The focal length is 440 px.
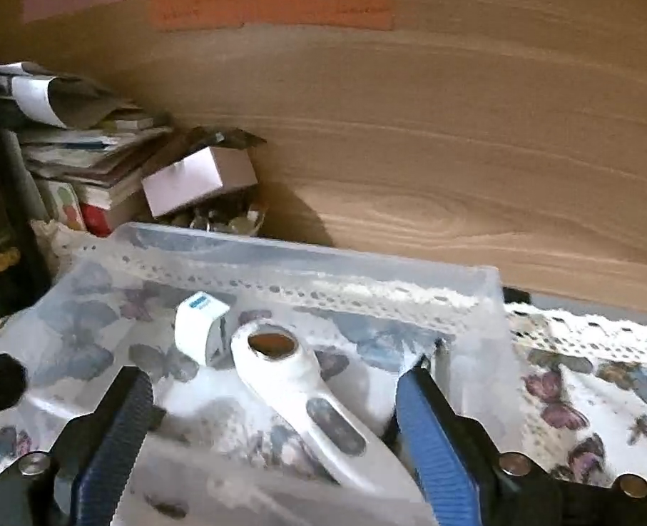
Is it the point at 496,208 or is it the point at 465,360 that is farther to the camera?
the point at 496,208

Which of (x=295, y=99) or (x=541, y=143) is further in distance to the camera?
(x=295, y=99)

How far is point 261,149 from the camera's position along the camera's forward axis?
1.248 ft

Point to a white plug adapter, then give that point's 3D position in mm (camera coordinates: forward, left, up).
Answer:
[200, 327], at (263, 76, -40)

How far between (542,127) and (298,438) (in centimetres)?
28.5

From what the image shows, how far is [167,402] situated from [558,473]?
24.3cm

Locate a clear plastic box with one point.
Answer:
(491, 352)

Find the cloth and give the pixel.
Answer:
(641, 437)

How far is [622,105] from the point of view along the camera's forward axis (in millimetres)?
272

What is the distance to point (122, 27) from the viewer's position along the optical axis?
34.0cm

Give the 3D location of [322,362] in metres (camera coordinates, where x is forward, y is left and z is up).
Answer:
(0.290, 0.000, -0.066)

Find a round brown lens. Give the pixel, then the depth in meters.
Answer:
(272, 344), 0.250 meters

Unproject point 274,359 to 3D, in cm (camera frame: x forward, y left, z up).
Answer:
(24.1, 2.7, -5.4)

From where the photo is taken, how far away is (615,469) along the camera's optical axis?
0.679ft

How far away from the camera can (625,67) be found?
0.837 ft

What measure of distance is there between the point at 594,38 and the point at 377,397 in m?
0.30

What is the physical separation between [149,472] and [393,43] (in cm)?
33.4

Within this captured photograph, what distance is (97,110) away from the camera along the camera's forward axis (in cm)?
34.2

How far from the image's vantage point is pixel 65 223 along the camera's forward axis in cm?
33.7

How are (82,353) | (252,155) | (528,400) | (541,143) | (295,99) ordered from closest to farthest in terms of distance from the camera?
(528,400)
(82,353)
(541,143)
(295,99)
(252,155)

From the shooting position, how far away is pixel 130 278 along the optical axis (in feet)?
1.09
